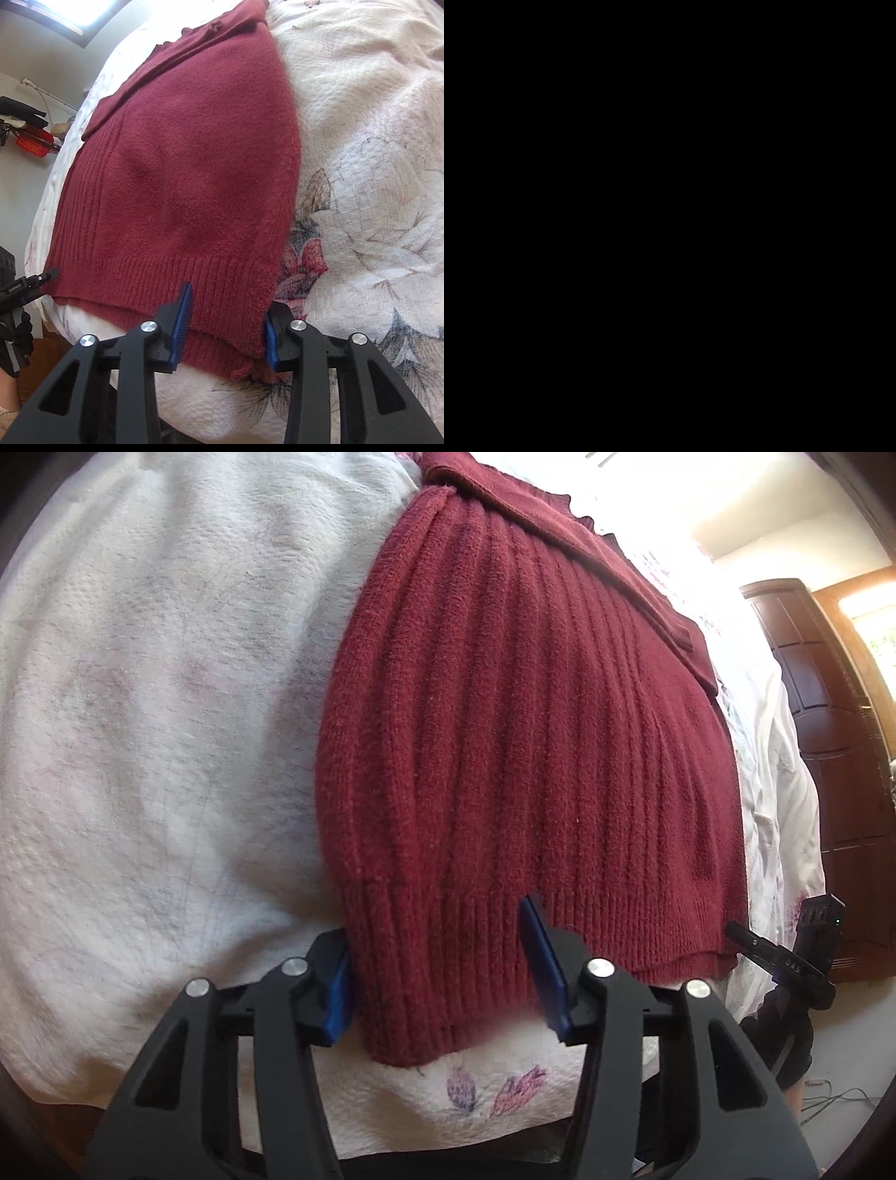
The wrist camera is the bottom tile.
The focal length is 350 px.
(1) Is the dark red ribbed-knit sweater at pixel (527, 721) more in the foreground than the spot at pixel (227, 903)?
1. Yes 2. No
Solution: 2.
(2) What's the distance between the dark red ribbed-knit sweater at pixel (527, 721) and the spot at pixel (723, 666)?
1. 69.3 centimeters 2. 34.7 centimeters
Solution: 1.
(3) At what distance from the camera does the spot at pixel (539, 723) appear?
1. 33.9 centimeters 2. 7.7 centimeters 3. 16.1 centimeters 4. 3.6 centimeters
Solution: 3.
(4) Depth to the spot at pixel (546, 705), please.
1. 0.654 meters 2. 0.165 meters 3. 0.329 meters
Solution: 2.
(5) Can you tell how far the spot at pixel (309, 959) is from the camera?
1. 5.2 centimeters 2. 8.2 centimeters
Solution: 2.
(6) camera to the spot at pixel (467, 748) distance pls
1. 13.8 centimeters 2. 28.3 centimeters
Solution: 1.
